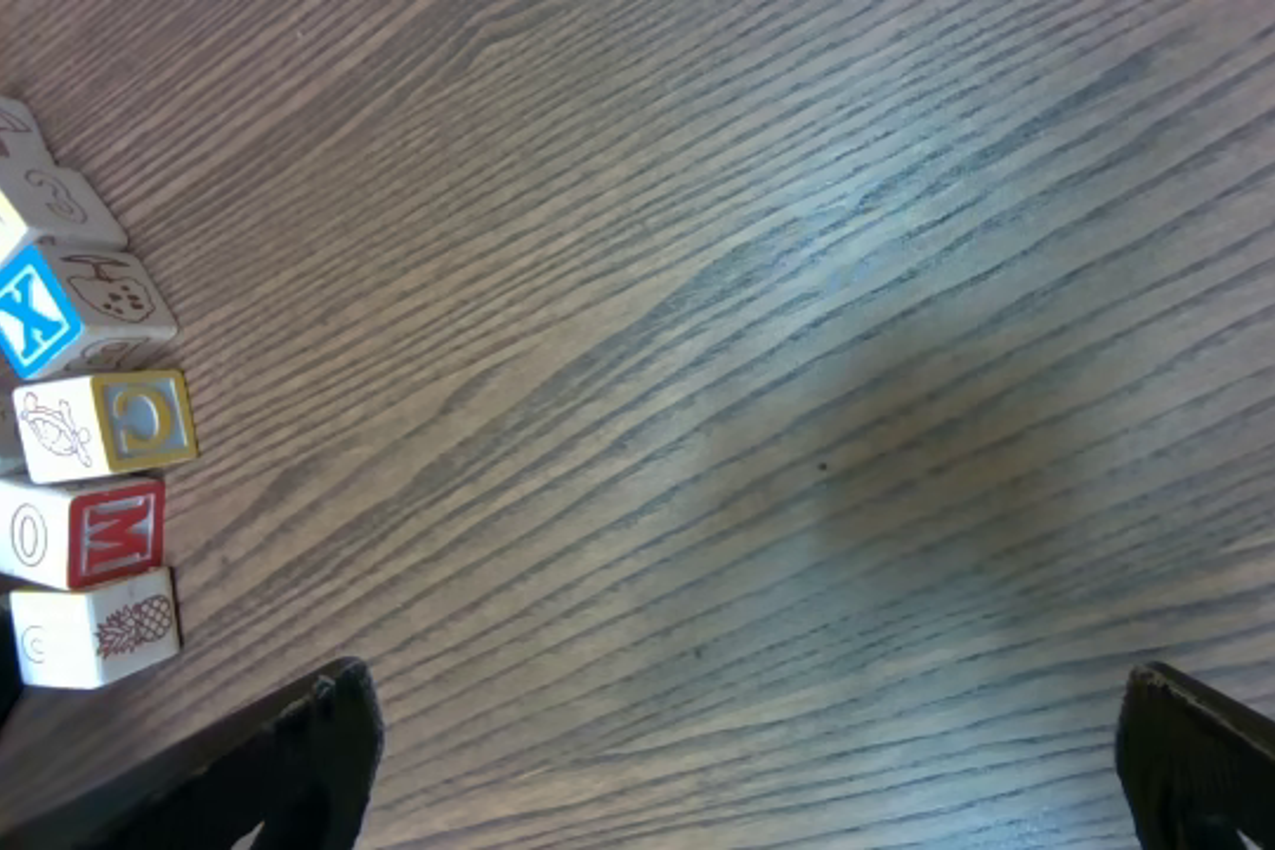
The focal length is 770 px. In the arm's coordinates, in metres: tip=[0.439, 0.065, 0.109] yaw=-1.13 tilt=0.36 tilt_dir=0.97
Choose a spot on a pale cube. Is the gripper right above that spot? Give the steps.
Pale cube: at (102, 626)
Spot straight below the gripper: (827, 502)
Gap right in the picture ≈ -0.223 m
Gap up in the picture ≈ -0.046 m
Picture right, in the arm's axes = (cos(yaw), sin(yaw)) = (cos(-1.13), sin(-1.13)) = (0.427, -0.904)
Picture up, in the arm's axes = (-sin(yaw), cos(yaw)) = (0.904, 0.427)
Move = gap right * picture right + gap up * picture up = -0.223 * (0.427, -0.904) + (-0.046) * (0.904, 0.427) = (-0.137, 0.182) m
New position = tip + move = (0.439, 0.065) + (-0.137, 0.182) = (0.302, 0.247) m
Length of the move = sqrt((-0.137)^2 + 0.182^2) = 0.228 m
Lined up (within 0.02 m)? 0.228 >= 0.02, so no
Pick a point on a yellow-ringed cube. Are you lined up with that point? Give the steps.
Yellow-ringed cube: at (133, 423)
Spot straight below the gripper: (827, 502)
Gap right in the picture ≈ -0.210 m
Gap up in the picture ≈ 0.017 m
Picture right, in the arm's axes = (cos(yaw), sin(yaw)) = (cos(-1.13), sin(-1.13)) = (0.427, -0.904)
Picture up, in the arm's axes = (-sin(yaw), cos(yaw)) = (0.904, 0.427)
Move = gap right * picture right + gap up * picture up = -0.210 * (0.427, -0.904) + 0.017 * (0.904, 0.427) = (-0.074, 0.197) m
New position = tip + move = (0.439, 0.065) + (-0.074, 0.197) = (0.365, 0.262) m
Length of the move = sqrt((-0.074)^2 + 0.197^2) = 0.210 m
Lined up (within 0.02 m)? 0.210 >= 0.02, so no
